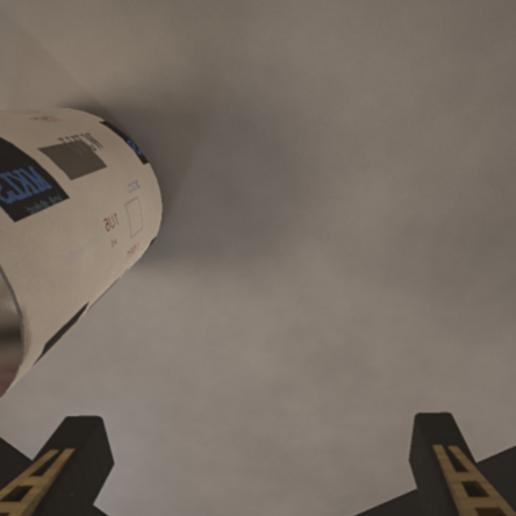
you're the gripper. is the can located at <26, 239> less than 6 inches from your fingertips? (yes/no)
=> yes
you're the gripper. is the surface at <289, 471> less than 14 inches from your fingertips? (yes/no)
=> yes
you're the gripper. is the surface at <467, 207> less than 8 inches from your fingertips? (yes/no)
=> yes
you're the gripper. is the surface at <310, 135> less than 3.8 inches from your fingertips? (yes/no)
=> no
